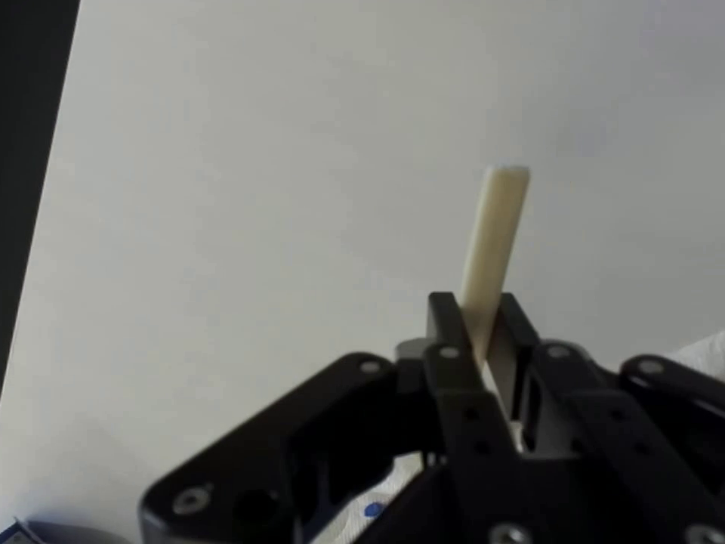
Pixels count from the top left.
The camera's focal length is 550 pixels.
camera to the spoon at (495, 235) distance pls 14.6 centimeters
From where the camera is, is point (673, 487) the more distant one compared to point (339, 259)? no
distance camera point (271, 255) 22.6 centimeters
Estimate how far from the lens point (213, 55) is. 21.6 centimeters
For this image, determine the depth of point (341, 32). 20.4 centimeters
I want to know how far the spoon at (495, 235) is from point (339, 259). 8.7 centimeters
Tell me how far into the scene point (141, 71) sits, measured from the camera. 22.4 centimeters
